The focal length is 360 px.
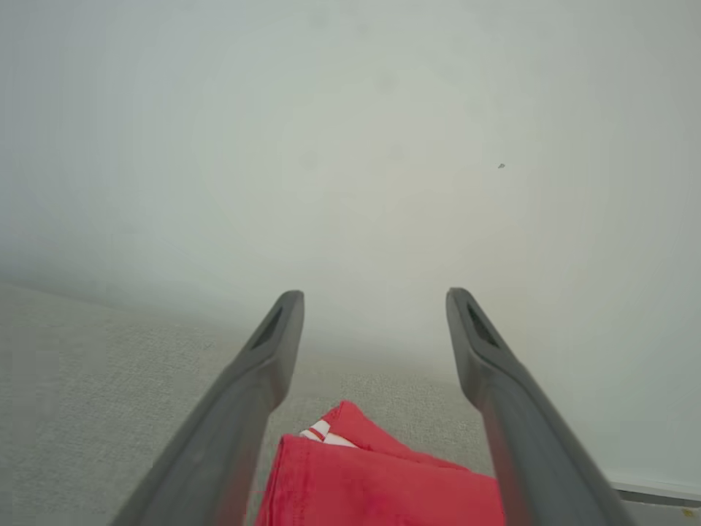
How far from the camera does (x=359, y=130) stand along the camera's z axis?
360mm

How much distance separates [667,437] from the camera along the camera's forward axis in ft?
1.683

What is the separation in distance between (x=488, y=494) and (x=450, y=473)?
3.0 centimetres

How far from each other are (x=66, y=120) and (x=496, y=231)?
0.451 meters

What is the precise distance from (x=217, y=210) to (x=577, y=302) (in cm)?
43.6

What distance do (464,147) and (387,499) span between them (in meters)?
0.314

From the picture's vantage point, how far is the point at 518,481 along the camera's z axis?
0.058 meters

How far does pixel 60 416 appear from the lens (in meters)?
0.231

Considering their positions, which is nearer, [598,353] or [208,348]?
[208,348]

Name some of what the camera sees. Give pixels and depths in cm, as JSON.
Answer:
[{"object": "pale wall", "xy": [387, 146], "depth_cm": 36.3}, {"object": "garment", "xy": [387, 481], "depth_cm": 21.7}]

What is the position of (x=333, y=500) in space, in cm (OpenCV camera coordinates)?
(-1.1, 13.9, 20.0)

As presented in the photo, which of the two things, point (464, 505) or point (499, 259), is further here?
point (499, 259)

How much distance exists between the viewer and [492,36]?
31.7 centimetres

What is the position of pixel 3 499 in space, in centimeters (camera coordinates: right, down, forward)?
(-18.0, 12.2, 18.2)

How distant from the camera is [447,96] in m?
0.340

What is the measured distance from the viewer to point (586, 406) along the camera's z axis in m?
0.485

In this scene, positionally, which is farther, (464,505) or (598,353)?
(598,353)

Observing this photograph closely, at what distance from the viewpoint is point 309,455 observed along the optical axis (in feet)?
0.713
